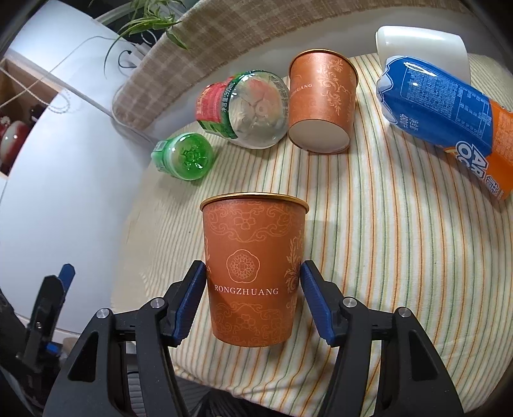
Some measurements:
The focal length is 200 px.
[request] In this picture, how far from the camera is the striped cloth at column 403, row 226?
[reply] approximately 10.4 cm
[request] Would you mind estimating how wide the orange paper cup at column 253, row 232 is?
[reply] approximately 5.3 cm
